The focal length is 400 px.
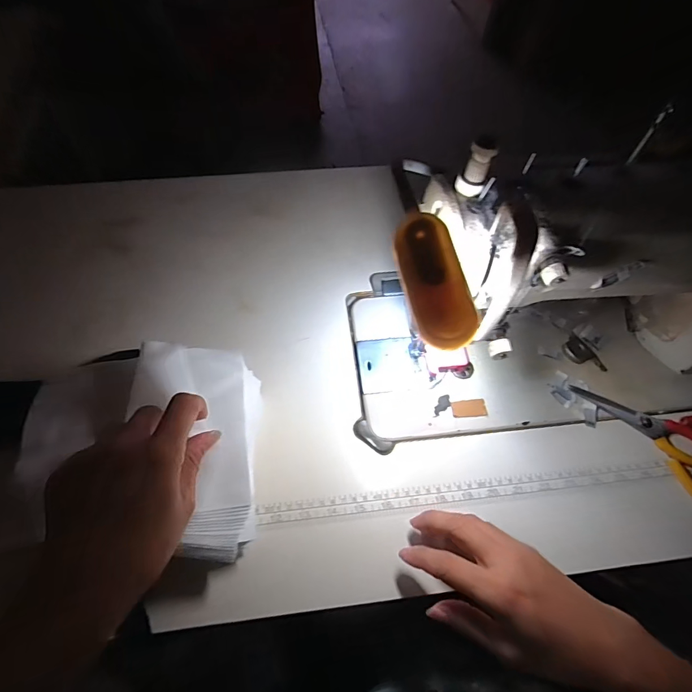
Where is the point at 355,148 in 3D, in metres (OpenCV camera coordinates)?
(0.048, -0.951, 1.937)

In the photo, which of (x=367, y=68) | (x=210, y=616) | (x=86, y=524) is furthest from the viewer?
(x=367, y=68)

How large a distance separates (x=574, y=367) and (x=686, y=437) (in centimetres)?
11.9

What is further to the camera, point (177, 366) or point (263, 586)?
point (263, 586)

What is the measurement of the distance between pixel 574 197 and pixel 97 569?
0.36 meters

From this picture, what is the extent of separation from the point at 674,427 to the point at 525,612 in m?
0.28

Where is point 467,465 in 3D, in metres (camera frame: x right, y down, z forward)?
(0.150, 0.147, 0.496)

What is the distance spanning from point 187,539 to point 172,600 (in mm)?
71

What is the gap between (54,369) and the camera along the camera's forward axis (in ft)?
1.28

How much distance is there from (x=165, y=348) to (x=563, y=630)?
34.4 cm

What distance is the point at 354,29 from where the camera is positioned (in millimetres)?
2219

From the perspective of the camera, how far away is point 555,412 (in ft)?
1.38

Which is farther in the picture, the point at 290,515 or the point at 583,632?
the point at 290,515

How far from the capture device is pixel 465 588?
0.28 m

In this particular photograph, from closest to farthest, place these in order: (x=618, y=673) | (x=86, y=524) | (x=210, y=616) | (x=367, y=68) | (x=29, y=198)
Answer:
1. (x=86, y=524)
2. (x=618, y=673)
3. (x=210, y=616)
4. (x=29, y=198)
5. (x=367, y=68)

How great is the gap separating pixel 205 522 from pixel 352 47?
2521 mm

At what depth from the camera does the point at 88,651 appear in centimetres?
20.6

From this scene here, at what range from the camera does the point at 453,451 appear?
1.653 ft

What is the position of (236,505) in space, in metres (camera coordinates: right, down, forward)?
(-0.086, 0.126, 0.316)

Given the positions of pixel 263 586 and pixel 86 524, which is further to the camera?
pixel 263 586

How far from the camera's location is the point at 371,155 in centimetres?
197.1

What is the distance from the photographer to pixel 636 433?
407 millimetres

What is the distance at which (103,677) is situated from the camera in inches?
20.89
